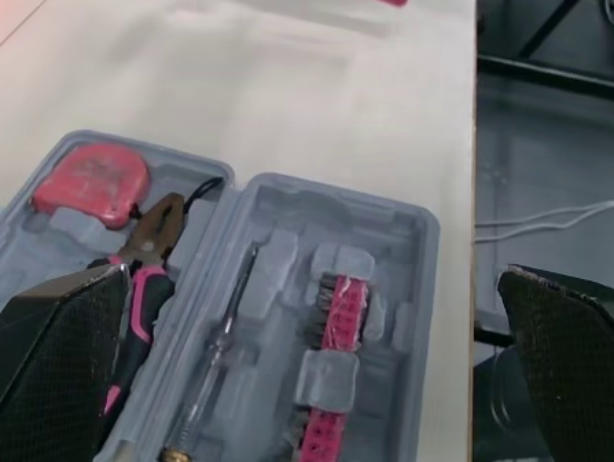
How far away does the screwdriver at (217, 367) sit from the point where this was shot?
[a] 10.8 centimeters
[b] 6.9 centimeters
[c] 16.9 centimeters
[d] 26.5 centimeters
d

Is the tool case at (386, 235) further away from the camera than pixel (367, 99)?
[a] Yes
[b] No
b

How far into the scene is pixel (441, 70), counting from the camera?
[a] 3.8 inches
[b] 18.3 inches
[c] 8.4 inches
b

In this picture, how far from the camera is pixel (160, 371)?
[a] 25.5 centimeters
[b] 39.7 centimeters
a

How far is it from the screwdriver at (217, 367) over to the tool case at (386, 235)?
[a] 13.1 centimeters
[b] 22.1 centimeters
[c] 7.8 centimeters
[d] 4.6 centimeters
a

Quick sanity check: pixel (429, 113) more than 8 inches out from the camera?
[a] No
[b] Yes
b

